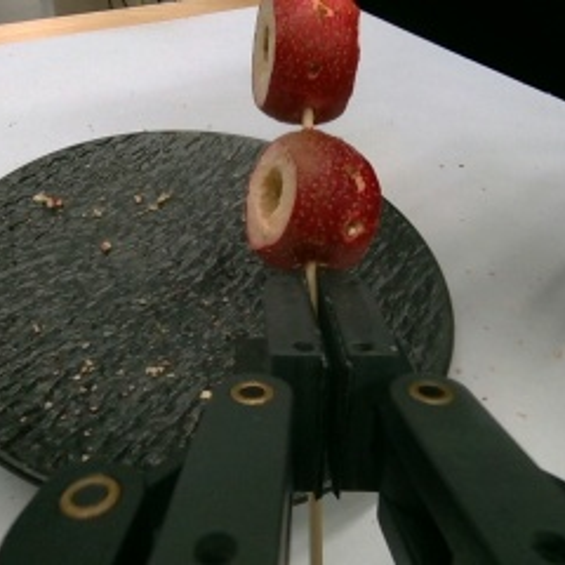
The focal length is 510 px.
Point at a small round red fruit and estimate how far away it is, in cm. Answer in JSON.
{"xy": [311, 198], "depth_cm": 9.6}
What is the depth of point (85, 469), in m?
0.062
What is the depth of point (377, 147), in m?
0.347
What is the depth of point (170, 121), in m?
0.337
